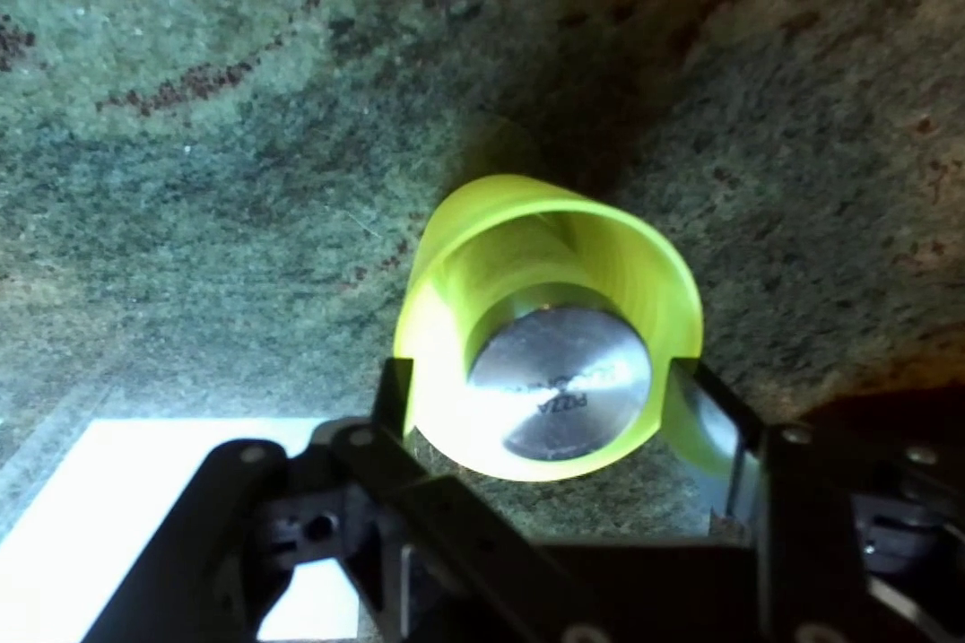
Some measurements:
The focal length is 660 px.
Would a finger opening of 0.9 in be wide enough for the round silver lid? nope
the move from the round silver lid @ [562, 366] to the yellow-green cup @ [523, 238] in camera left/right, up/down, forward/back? left 0.2 in / up 1.3 in / forward 1.3 in
